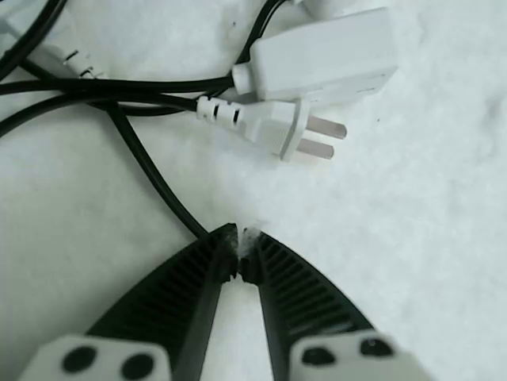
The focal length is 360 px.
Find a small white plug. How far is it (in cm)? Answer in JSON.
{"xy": [273, 125], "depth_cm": 12.8}
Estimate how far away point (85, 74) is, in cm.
13.2
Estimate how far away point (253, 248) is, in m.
0.127
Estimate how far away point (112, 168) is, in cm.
13.7
